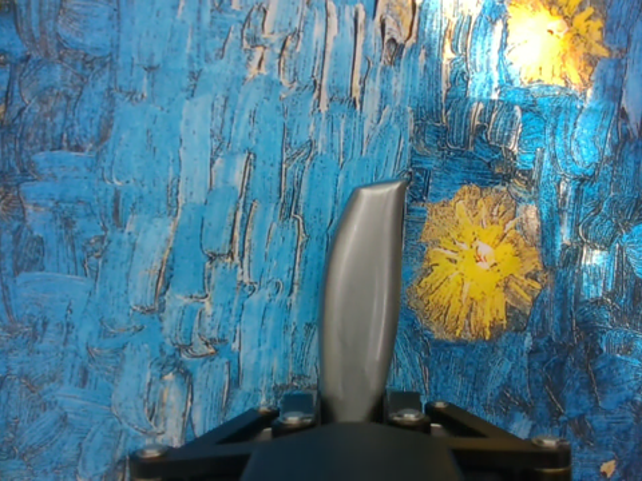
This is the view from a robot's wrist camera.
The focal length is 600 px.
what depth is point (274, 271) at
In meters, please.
The depth is 0.262 m.
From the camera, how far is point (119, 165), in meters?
The camera is 0.262 m from point (119, 165).
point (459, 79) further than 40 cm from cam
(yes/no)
No
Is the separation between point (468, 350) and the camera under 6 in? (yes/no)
No
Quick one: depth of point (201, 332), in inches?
It's 10.4 in away.
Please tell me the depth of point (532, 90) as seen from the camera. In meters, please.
Depth: 0.256 m.
